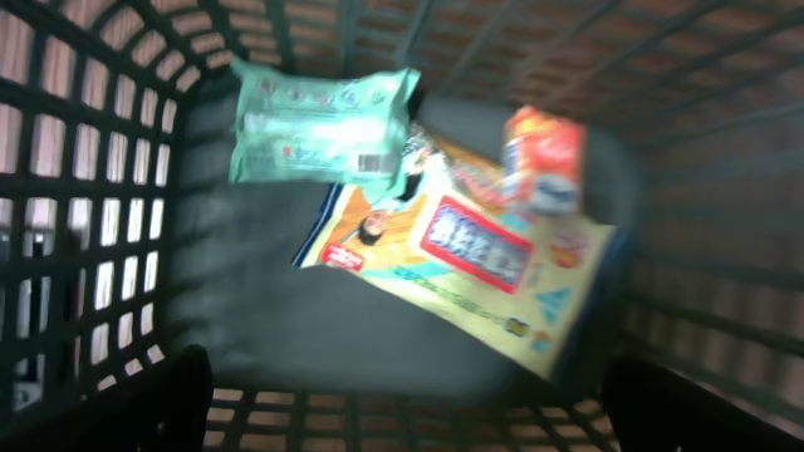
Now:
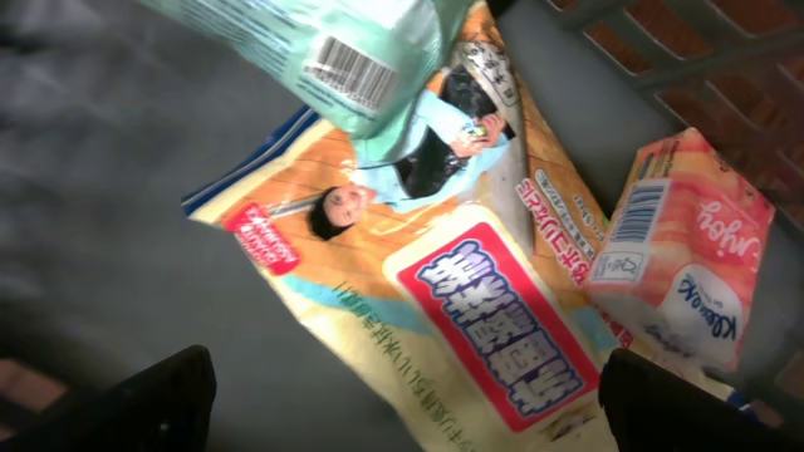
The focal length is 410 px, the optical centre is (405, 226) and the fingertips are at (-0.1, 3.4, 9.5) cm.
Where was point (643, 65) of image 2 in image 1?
[496, 85]
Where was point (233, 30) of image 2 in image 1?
[313, 173]
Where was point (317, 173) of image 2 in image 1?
[355, 216]
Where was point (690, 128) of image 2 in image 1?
[525, 105]
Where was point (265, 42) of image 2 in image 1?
[331, 170]
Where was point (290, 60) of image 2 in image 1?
[346, 171]
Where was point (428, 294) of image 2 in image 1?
[438, 248]
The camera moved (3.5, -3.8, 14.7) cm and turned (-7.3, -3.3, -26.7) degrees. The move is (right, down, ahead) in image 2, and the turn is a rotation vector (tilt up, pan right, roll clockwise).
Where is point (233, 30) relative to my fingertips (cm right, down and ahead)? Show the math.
In image 1: (313, 173)
Lens distortion: small
Corrected for the turn = (313, 173) rotated by (7.3, 3.3, 26.7) degrees = (381, 90)
Parallax in x = 381 - 233 = 148 px
Pixels from centre = 381 - 405 = -24 px
Depth = (focal length * move right - pixels from centre * move ahead) / parallax = (410 * 3.5 - (-24) * 14.7) / 148 = (1435 - (-352.8)) / 148 = 1787.8 / 148 = 12.1 cm
Right of the camera = (x - centre x) * depth / focal length = (233 - 405) * 12.1 / 410 = -5.1 cm
Down from the camera = (y - centre y) * depth / focal length = (30 - 226) * 12.1 / 410 = -5.8 cm
From the fingertips = (right, down, depth) - fingertips = (-5.1, -5.8, 12.1) - (-0.1, 3.4, 9.5) = (-5.0, -9.2, 2.6) cm
Between the fingers? no
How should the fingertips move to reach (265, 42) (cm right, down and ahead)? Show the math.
In image 1: (331, 170)
Lens distortion: small
Corrected for the turn = (331, 170) rotated by (7.3, 3.3, 26.7) degrees = (398, 95)
Parallax in x = 398 - 265 = 133 px
Pixels from centre = 398 - 405 = -7 px
Depth = (focal length * move right - pixels from centre * move ahead) / parallax = (410 * 3.5 - (-7) * 14.7) / 133 = (1435 - (-102.9)) / 133 = 1537.9 / 133 = 11.6 cm
Right of the camera = (x - centre x) * depth / focal length = (265 - 405) * 11.6 / 410 = -4.0 cm
Down from the camera = (y - centre y) * depth / focal length = (42 - 226) * 11.6 / 410 = -5.2 cm
From the fingertips = (right, down, depth) - fingertips = (-4.0, -5.2, 11.6) - (-0.1, 3.4, 9.5) = (-3.9, -8.6, 2.1) cm
Between the fingers? no
